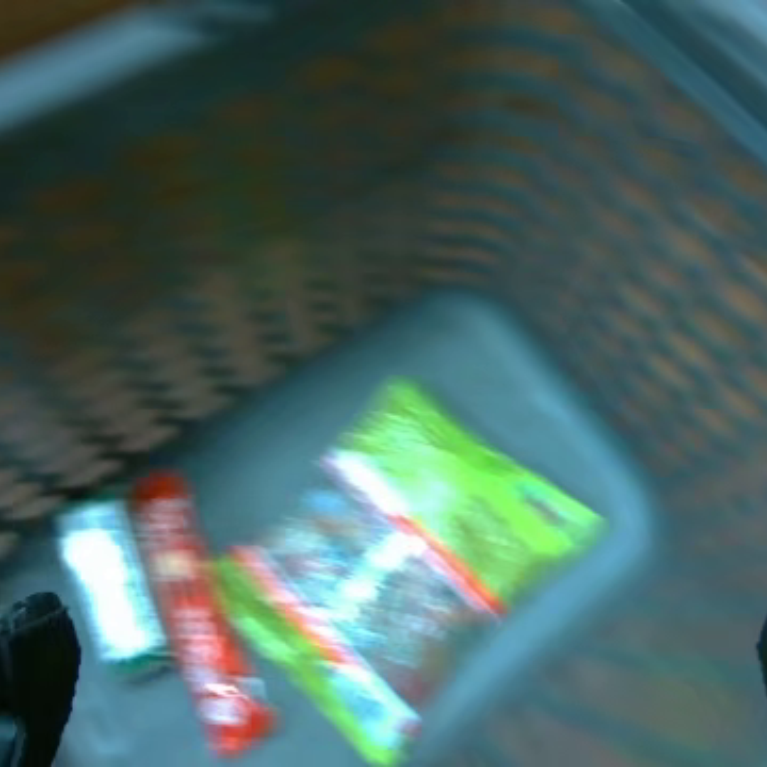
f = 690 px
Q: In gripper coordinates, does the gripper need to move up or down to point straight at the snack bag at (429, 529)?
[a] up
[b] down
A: b
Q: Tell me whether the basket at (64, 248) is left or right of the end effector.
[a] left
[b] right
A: a
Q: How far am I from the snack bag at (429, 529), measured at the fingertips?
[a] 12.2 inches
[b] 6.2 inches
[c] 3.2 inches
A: a
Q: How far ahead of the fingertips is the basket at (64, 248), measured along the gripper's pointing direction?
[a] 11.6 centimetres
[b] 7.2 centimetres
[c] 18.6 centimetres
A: c
